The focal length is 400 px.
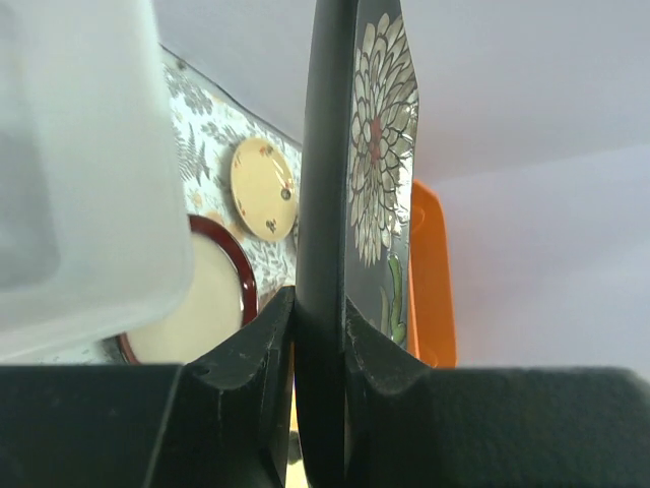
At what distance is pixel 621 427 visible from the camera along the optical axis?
31mm

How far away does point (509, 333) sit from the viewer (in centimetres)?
80.4

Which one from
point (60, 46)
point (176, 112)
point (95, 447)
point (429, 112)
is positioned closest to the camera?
point (95, 447)

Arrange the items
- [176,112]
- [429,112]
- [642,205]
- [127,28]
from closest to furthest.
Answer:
1. [127,28]
2. [176,112]
3. [429,112]
4. [642,205]

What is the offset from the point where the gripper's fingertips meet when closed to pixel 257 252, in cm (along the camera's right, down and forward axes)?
(-8.4, -1.1, 42.4)

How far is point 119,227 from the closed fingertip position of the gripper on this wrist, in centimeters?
21.8

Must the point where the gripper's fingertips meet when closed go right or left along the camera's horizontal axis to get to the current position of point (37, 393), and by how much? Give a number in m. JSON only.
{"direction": "left", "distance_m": 0.022}

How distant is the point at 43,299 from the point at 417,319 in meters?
0.720

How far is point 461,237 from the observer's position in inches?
34.58

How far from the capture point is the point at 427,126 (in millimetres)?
673

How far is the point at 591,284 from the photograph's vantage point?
746mm

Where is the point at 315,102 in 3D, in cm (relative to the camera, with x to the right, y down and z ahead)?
(0.0, -4.2, 11.6)

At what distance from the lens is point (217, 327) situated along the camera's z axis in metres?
0.490

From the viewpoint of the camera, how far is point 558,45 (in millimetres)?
463

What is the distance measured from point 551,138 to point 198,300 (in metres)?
0.669

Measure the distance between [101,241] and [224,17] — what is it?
0.907ft

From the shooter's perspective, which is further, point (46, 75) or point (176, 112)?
point (176, 112)

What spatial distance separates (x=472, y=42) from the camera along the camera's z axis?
0.459m

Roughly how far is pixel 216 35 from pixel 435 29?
246 millimetres

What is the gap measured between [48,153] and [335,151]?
31.1 cm

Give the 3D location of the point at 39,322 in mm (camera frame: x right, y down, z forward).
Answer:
(-225, 61, 319)

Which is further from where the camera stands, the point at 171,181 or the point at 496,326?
the point at 496,326

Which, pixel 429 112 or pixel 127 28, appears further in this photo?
pixel 429 112

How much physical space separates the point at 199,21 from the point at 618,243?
2.594ft

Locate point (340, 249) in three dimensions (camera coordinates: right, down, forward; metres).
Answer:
(0.007, 0.001, 0.111)

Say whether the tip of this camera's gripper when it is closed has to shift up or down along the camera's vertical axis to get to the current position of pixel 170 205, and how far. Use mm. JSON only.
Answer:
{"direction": "up", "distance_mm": 49}

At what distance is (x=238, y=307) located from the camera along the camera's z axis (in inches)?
20.65
